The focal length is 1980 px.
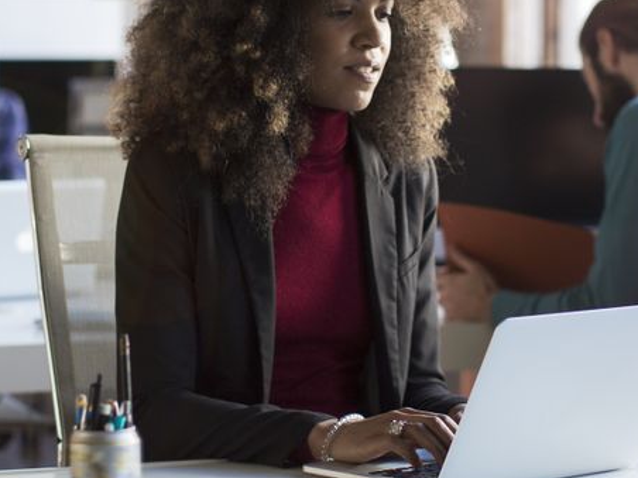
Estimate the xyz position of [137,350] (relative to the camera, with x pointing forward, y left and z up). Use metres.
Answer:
(2.54, 0.23, -0.14)

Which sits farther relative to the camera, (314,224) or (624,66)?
(624,66)

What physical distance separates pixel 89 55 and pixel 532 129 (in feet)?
18.1

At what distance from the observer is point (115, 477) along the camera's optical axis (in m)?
1.92

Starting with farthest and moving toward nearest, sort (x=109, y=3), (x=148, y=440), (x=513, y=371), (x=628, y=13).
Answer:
(x=109, y=3), (x=628, y=13), (x=148, y=440), (x=513, y=371)

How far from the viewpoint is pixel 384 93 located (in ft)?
9.19

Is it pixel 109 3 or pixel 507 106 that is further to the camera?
pixel 109 3

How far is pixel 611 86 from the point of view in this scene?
4.35 metres

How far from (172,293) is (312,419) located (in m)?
0.29

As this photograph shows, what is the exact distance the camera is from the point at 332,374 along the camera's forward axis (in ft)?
8.84

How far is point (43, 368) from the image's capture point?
3754 millimetres

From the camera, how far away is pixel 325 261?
2689 millimetres

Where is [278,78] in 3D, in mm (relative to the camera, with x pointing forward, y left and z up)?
(2648, 54, 216)

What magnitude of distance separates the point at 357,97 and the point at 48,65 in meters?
6.94

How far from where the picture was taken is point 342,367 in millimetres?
2706

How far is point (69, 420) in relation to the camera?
3013 millimetres

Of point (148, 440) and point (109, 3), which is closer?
point (148, 440)

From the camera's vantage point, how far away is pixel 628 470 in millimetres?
2388

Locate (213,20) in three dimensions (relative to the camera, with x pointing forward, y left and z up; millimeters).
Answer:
(2700, 144, 299)

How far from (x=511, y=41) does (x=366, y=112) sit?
14.5 ft

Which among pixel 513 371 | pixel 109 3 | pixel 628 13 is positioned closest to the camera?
pixel 513 371

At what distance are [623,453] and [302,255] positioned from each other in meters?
0.54

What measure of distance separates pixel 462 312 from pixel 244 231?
1627 millimetres
